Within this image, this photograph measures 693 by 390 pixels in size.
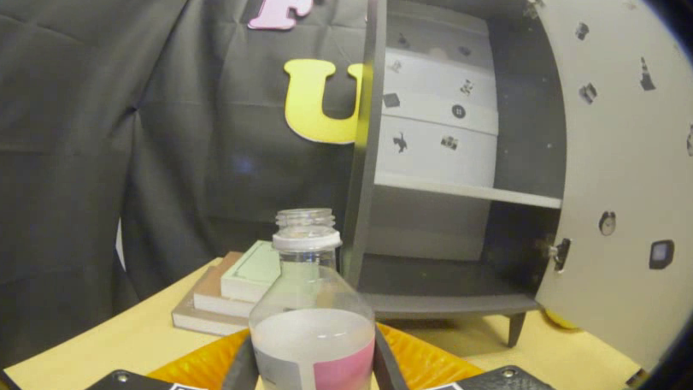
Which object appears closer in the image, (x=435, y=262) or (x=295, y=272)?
(x=295, y=272)

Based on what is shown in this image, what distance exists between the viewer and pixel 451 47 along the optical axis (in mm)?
647

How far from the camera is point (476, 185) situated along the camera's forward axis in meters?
0.669

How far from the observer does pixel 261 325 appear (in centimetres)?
10.1

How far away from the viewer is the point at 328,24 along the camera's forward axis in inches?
33.07

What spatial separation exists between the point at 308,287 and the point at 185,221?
0.865 meters

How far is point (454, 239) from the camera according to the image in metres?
0.655

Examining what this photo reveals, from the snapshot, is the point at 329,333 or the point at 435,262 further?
the point at 435,262

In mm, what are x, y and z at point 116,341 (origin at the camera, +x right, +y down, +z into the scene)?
(-383, 295, 276)

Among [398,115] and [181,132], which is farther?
[181,132]

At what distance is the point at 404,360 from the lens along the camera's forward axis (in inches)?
3.71

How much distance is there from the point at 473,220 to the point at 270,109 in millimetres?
699

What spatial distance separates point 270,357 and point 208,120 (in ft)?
2.883

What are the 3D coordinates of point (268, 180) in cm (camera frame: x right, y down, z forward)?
(-23.6, -5.2, 80.6)

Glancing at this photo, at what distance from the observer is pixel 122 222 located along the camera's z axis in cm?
71.2

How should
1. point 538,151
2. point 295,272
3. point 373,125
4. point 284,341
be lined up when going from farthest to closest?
1. point 538,151
2. point 373,125
3. point 295,272
4. point 284,341

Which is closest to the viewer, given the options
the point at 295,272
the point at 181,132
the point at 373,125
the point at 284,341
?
the point at 284,341

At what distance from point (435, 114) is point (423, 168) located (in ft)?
0.536

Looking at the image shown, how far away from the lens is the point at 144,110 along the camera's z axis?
727 mm

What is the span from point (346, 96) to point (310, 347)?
0.852 m

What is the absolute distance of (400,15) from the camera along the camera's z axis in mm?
638

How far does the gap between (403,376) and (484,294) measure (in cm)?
44.3

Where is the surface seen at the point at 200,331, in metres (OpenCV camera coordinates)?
(-0.264, 0.293, 0.397)
